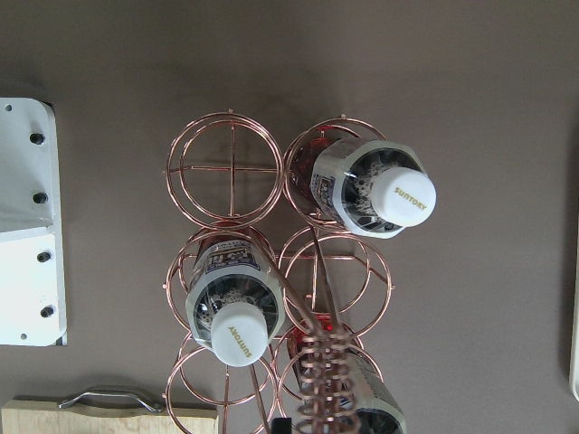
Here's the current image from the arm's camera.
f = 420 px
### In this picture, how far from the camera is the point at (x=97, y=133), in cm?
43.1 cm

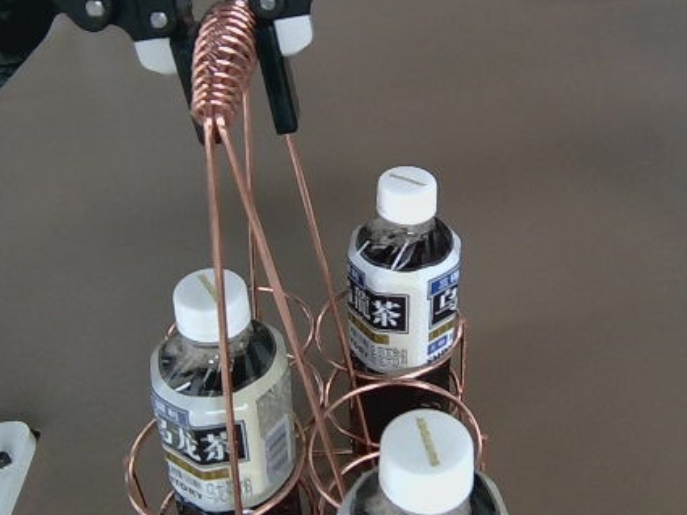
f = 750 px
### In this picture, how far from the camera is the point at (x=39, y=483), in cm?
55.3 cm

